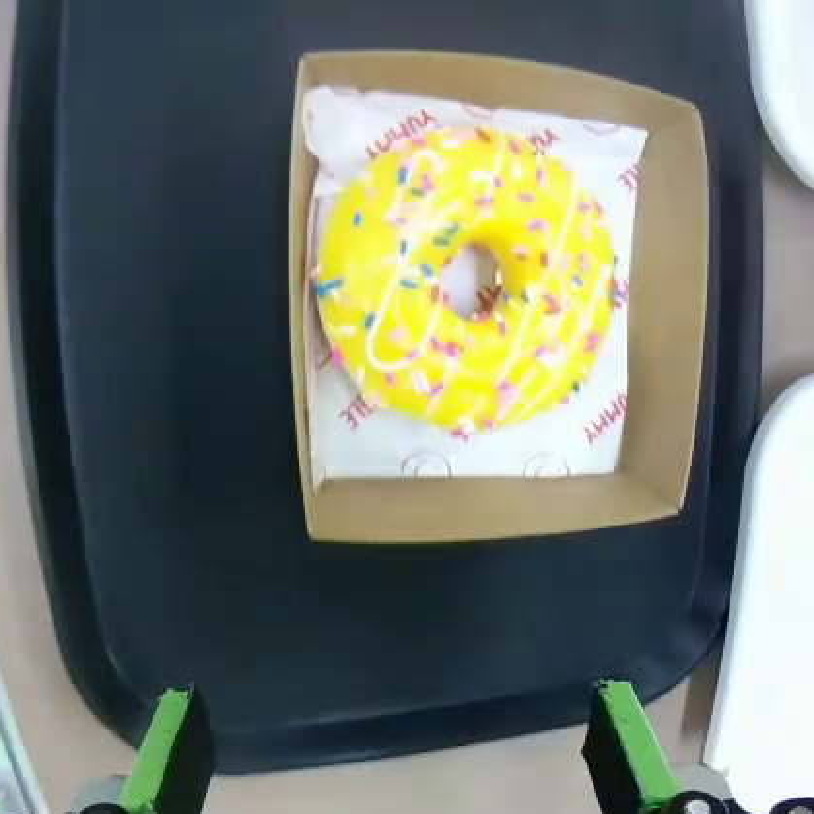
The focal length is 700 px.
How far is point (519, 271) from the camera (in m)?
0.20
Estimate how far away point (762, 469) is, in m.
0.26
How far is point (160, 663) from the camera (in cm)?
23.9
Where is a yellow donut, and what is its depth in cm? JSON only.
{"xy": [457, 189], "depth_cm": 18.5}
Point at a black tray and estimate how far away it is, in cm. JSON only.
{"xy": [329, 651], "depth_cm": 25.5}
